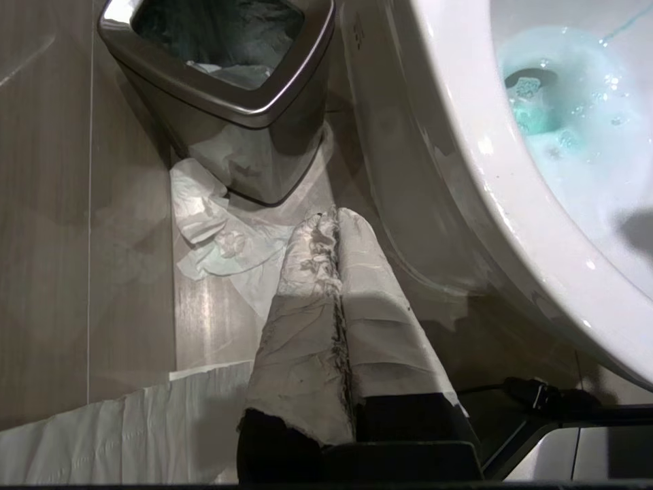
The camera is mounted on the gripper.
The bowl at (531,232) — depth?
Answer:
30.1 centimeters or so.
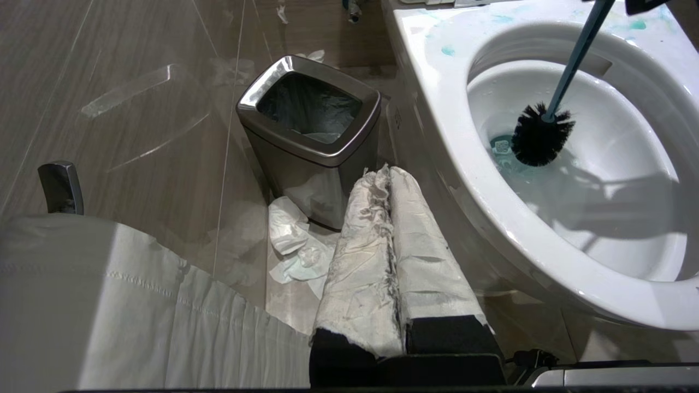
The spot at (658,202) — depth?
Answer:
47.4 centimeters or so.
